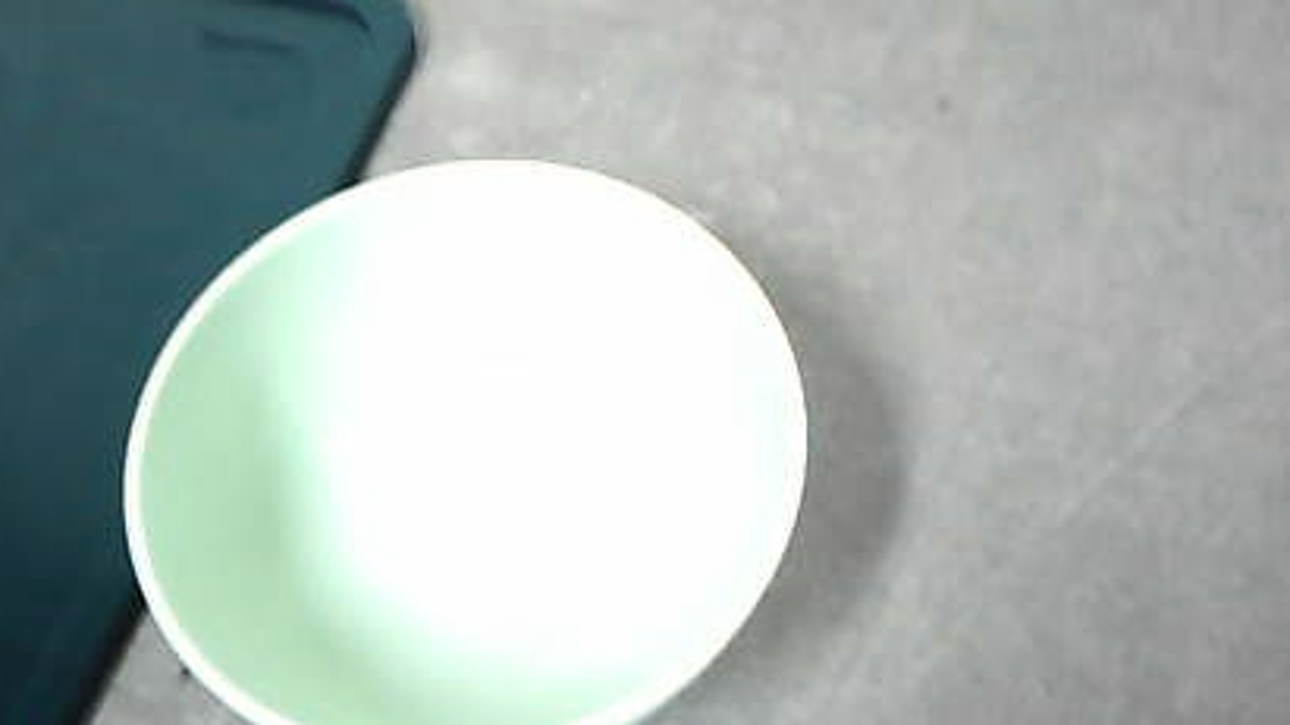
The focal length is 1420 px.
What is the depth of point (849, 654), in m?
0.304
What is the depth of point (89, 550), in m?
0.343
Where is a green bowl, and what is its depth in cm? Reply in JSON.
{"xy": [469, 459], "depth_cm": 34.4}
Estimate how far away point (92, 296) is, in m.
0.378
